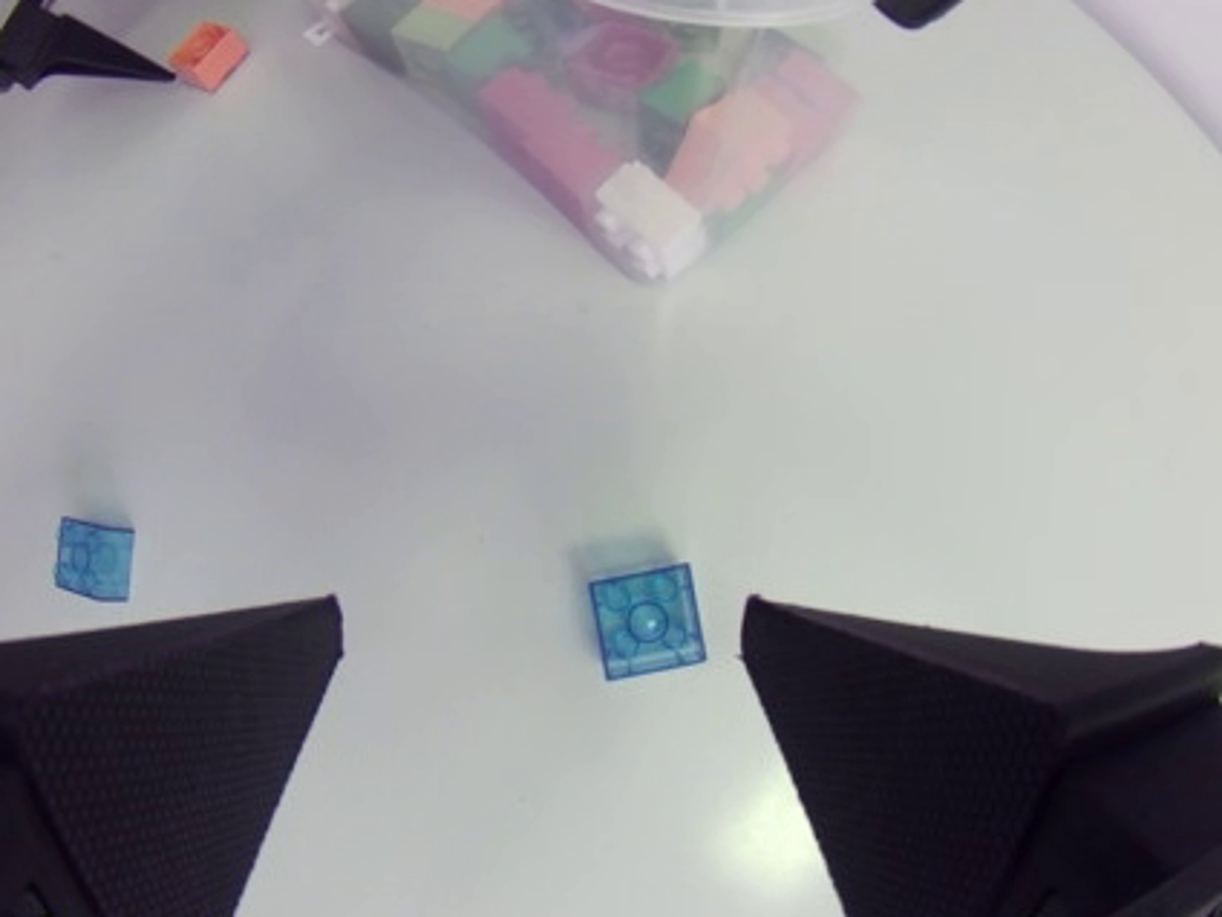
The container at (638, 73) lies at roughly 0.112 meters from the camera.
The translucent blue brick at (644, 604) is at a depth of 0.193 meters.
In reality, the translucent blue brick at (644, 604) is 0.031 meters wide.
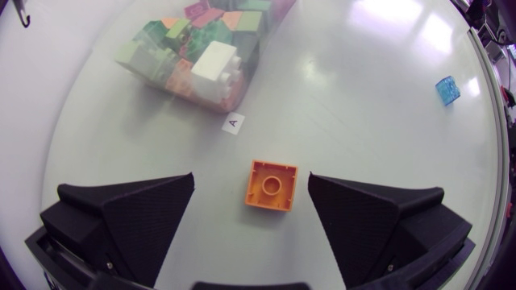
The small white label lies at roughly 0.160 meters from the camera.
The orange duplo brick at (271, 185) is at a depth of 0.122 meters.
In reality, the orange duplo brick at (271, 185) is 0.031 meters wide.
